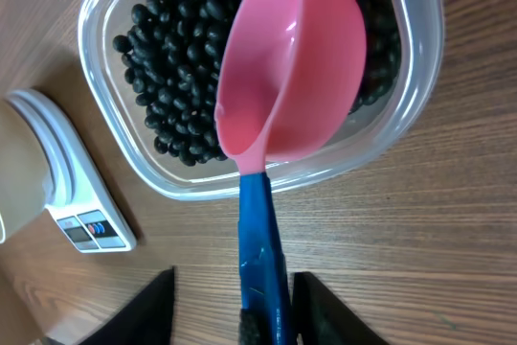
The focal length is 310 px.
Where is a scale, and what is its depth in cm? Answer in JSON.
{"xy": [80, 205], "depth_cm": 37.0}
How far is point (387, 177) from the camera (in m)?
0.179
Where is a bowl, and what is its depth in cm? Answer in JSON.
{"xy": [371, 128], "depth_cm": 10.4}
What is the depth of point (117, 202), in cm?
36.4
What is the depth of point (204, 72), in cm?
15.9
